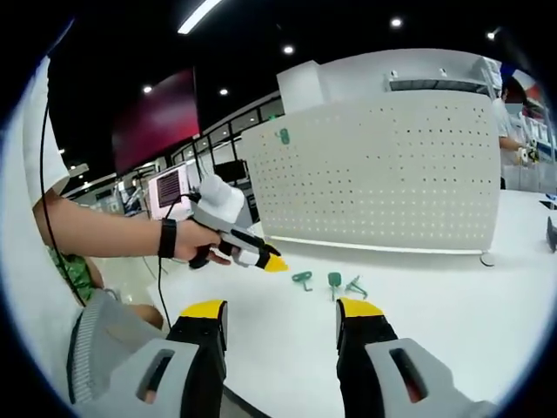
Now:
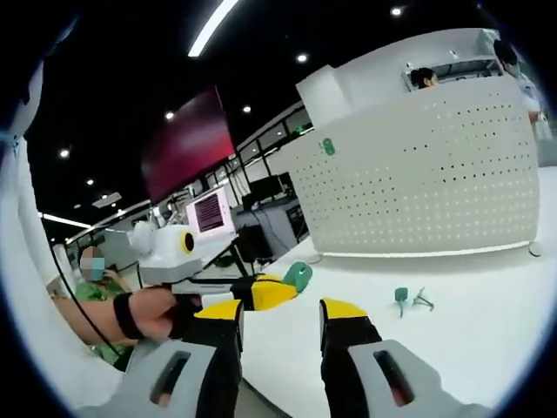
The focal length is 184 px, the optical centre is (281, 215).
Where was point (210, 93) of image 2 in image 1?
[188, 72]
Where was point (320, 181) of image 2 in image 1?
[273, 167]
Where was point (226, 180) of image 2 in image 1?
[193, 160]
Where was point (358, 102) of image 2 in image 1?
[335, 100]
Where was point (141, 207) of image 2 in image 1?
[106, 181]
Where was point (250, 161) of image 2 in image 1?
[219, 144]
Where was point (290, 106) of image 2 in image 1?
[267, 95]
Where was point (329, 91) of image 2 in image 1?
[308, 85]
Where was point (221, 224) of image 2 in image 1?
[179, 200]
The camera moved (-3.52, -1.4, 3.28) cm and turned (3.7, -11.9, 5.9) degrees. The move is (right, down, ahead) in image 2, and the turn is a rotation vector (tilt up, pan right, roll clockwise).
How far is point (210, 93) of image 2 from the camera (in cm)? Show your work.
In image 1: (188, 72)
Lens distortion: too large to triangulate
Estimated depth ≈ 59.2 cm
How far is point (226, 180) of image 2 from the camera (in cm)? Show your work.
In image 1: (193, 160)
Lens distortion: too large to triangulate
Estimated depth ≈ 599.7 cm
